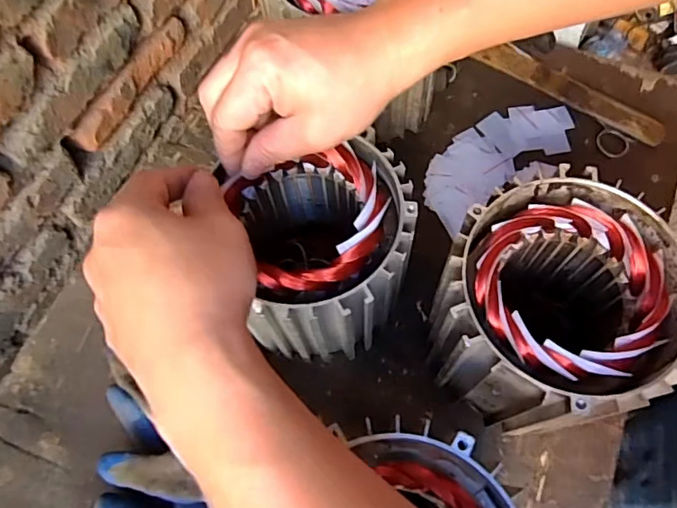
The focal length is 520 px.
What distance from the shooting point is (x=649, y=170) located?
0.480m

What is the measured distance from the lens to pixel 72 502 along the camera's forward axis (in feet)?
1.268

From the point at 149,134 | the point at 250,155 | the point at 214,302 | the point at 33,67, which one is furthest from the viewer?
the point at 149,134

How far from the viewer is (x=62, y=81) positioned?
1.920 ft

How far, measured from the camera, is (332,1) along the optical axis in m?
0.379

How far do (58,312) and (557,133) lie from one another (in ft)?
1.563

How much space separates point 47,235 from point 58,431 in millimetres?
311

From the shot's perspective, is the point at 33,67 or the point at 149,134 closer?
the point at 33,67

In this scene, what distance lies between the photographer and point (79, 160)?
0.659m

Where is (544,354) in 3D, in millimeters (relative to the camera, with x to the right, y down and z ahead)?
(113, 55, 280)

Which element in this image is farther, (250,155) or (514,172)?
(514,172)

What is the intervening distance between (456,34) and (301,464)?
229mm

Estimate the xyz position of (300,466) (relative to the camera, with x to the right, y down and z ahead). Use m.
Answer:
(-0.013, 0.074, 0.184)

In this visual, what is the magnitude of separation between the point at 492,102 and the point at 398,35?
10.54 inches

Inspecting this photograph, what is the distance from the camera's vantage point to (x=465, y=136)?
0.510m

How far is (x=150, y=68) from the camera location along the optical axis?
0.702 metres

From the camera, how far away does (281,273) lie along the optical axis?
0.320 meters

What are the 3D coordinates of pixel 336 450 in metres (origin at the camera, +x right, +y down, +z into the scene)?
(0.000, 0.074, 0.197)

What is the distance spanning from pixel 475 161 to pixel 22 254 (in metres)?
0.513

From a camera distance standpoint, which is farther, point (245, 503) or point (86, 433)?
point (86, 433)

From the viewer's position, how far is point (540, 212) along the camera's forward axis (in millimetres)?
314

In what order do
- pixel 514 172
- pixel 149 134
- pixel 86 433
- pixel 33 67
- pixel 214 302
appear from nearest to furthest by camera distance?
1. pixel 214 302
2. pixel 86 433
3. pixel 514 172
4. pixel 33 67
5. pixel 149 134

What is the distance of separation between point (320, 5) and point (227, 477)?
0.331m
